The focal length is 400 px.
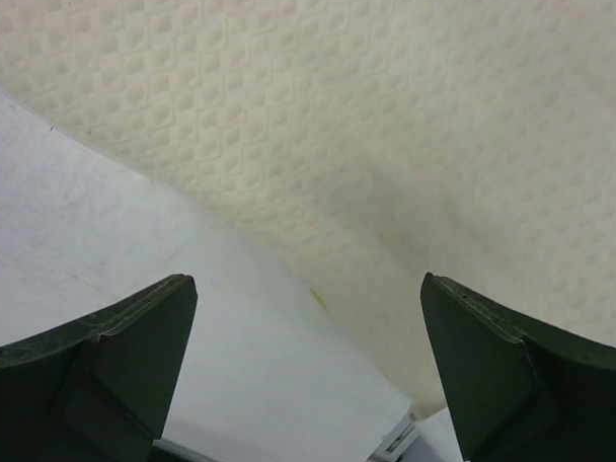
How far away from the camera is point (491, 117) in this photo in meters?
0.251

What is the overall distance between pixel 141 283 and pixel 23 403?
291mm

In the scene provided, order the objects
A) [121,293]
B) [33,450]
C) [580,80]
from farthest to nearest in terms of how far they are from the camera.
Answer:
[121,293], [580,80], [33,450]

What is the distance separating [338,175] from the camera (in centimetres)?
25.4

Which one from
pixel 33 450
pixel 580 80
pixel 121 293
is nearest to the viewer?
pixel 33 450

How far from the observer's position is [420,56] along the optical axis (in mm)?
236

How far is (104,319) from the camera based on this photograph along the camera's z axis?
0.316ft

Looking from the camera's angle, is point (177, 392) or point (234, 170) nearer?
point (234, 170)

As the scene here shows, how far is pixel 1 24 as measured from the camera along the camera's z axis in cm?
20.7

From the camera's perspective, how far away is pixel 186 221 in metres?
0.322

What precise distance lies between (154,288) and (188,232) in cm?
20.7

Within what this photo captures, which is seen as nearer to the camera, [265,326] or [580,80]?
[580,80]

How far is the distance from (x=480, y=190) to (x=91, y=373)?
0.814ft

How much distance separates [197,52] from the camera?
0.222 meters

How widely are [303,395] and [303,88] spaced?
286 millimetres

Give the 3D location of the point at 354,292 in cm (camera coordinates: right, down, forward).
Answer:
(3.3, 4.3, 28.3)

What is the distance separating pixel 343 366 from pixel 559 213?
8.84 inches

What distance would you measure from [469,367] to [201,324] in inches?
11.26

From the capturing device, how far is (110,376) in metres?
0.089

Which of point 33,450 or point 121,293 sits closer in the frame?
point 33,450

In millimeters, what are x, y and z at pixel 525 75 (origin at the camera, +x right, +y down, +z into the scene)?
(135, -97, 244)

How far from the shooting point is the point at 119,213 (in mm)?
315

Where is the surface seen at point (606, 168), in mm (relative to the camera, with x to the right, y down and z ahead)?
(196, -41, 259)
